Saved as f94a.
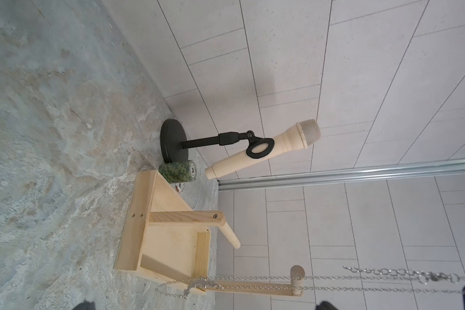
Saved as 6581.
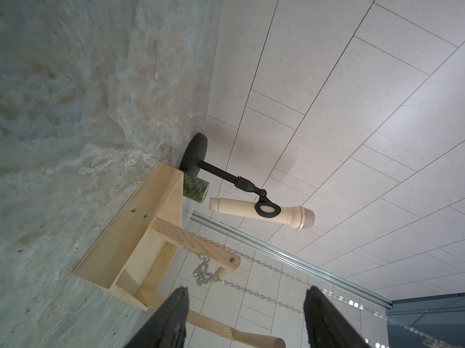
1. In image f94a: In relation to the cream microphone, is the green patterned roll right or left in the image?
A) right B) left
B
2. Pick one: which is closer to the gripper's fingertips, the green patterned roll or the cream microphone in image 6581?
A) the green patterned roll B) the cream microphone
A
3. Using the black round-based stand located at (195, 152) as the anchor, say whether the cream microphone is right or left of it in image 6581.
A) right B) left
A
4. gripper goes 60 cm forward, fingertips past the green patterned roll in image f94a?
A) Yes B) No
A
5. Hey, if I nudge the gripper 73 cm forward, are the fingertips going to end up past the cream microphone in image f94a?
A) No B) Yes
B
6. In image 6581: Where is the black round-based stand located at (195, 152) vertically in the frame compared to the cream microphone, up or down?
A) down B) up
B
